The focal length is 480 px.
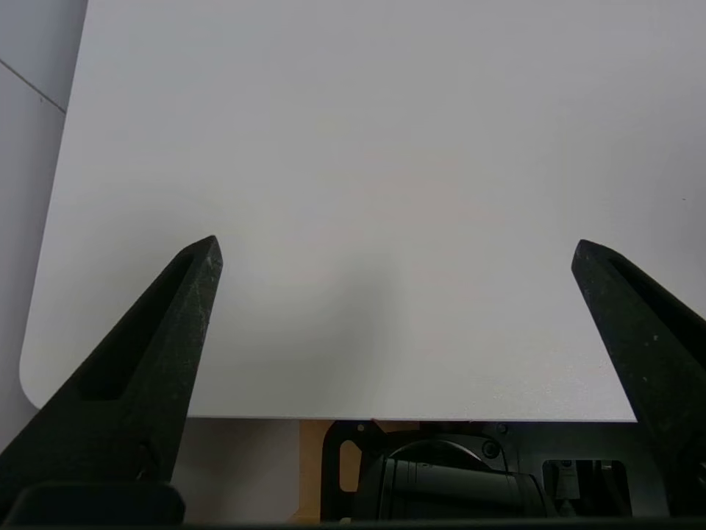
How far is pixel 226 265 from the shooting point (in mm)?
267

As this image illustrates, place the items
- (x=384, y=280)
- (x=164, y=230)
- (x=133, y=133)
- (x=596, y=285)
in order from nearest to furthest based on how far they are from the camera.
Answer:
(x=596, y=285)
(x=384, y=280)
(x=164, y=230)
(x=133, y=133)

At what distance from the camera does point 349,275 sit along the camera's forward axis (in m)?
0.256

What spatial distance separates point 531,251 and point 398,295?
0.073 meters

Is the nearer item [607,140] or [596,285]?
[596,285]

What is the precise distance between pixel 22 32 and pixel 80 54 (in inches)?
1.30

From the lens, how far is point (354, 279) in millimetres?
255

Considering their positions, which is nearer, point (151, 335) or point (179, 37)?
point (151, 335)

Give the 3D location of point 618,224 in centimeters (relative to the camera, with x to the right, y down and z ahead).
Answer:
(13.9, -2.1, 24.4)

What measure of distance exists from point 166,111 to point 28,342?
0.519 feet

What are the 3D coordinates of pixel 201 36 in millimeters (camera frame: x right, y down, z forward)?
(-100, -150, 313)

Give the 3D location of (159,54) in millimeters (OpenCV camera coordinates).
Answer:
(-127, -138, 313)

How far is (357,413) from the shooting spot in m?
0.236

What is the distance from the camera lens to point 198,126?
294mm

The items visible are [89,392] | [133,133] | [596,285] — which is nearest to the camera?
[89,392]

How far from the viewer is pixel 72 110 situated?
31.0 cm

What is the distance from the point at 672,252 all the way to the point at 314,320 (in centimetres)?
18.8

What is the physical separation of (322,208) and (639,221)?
169 millimetres

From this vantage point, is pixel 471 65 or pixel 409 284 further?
pixel 471 65

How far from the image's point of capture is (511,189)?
0.257 metres

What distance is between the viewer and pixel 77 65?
1.048ft

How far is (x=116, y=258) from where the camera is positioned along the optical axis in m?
0.277

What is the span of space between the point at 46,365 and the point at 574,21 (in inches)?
14.35
